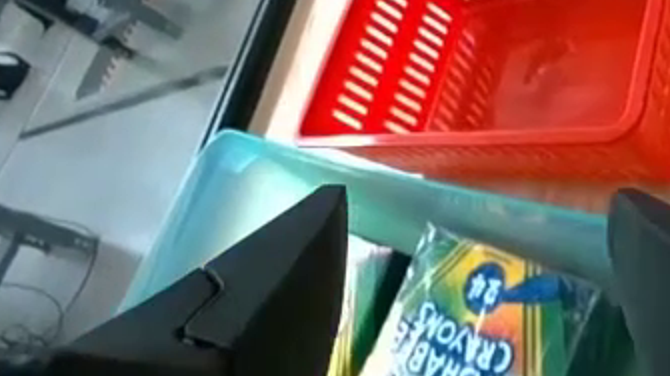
Input: Determine whether a 10 cm forward translation of the gripper leaves the fingertips short of the point level with the red slotted plastic basket at pixel 513,67. True or false?
Output: True
Input: Seen in this image, does the red slotted plastic basket at pixel 513,67 lie right or left of the gripper?
Output: Right
